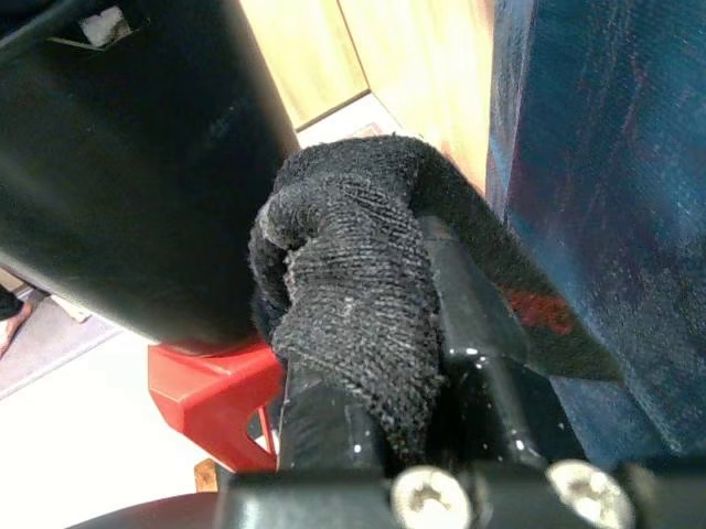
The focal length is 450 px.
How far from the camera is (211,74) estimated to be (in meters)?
0.252

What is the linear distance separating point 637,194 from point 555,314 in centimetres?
5.8

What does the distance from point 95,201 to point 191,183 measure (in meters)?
0.051

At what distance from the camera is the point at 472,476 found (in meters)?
0.061

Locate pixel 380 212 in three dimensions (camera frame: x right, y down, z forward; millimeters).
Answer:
(4, -7, 69)

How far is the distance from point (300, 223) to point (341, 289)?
0.059 ft

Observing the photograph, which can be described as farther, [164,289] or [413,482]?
[164,289]

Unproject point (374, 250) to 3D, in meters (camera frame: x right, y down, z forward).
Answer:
(0.003, -0.001, 0.064)

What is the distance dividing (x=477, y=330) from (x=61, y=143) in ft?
0.723

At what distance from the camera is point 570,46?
0.160 m

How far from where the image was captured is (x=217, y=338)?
34.5 centimetres

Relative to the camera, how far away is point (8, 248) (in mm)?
234

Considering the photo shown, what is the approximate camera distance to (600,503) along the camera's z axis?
5.7cm

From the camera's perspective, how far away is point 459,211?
4.27 inches

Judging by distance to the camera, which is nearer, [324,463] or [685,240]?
[324,463]

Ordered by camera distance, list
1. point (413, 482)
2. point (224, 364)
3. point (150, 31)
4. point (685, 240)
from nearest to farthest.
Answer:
point (413, 482) → point (685, 240) → point (150, 31) → point (224, 364)

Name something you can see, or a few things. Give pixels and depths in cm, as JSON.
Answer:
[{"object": "sock", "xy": [353, 297], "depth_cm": 6.1}, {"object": "red stool", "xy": [211, 385], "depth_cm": 36.8}]

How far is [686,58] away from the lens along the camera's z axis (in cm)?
11.7
